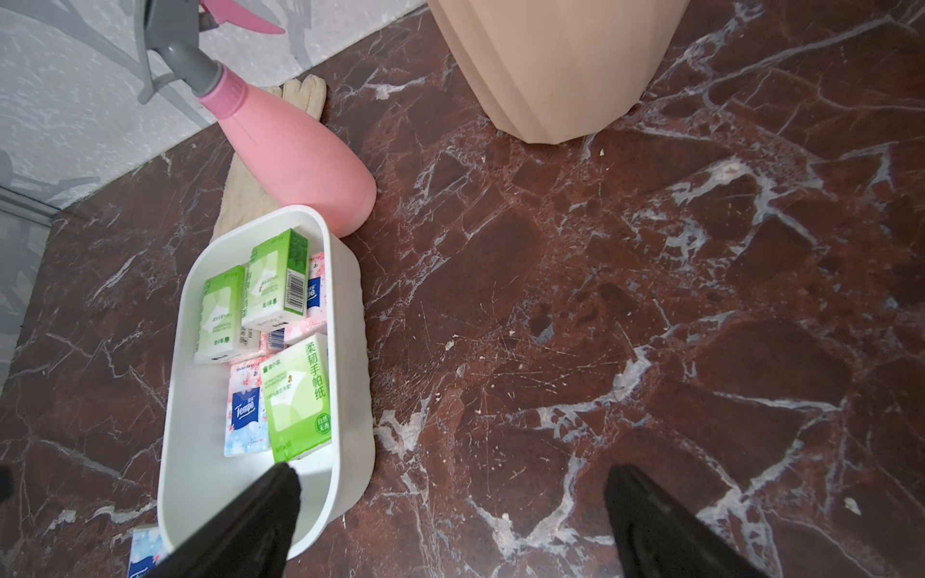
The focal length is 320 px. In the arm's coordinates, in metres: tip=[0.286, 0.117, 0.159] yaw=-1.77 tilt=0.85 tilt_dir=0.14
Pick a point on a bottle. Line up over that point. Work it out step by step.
Bottle: pixel (296, 165)
Where the gripper would land: (530, 436)
Gap right in the picture ≈ -0.162 m
Gap up in the picture ≈ 0.193 m
Picture right, in the arm's axes = (cos(yaw), sin(yaw)) = (cos(-1.77), sin(-1.77)) = (-0.198, -0.980)
Picture up, in the arm's axes = (-sin(yaw), cos(yaw)) = (0.980, -0.198)
Move = gap right × picture right + gap up × picture up = -0.162 × (-0.198, -0.980) + 0.193 × (0.980, -0.198) = (0.221, 0.121) m
Target = tip + move = (0.286, 0.117) + (0.221, 0.121) = (0.507, 0.238) m
Distance to move = √(0.221² + 0.121²) = 0.252 m
Lined up before moving (within 0.02 m)? 0.252 ≥ 0.02, so no
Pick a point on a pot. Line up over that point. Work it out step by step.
Pot: pixel (550, 65)
Where the gripper would land: (530, 436)
Gap right in the picture ≈ 0.040 m
Gap up in the picture ≈ 0.207 m
Picture right, in the arm's axes = (cos(yaw), sin(yaw)) = (cos(-1.77), sin(-1.77)) = (-0.198, -0.980)
Picture up, in the arm's axes = (-sin(yaw), cos(yaw)) = (0.980, -0.198)
Move = gap right × picture right + gap up × picture up = 0.040 × (-0.198, -0.980) + 0.207 × (0.980, -0.198) = (0.195, -0.080) m
Target = tip + move = (0.286, 0.117) + (0.195, -0.080) = (0.481, 0.037) m
Distance to move = √(0.195² + (-0.080)²) = 0.211 m
Lined up before moving (within 0.02 m)? 0.211 ≥ 0.02, so no
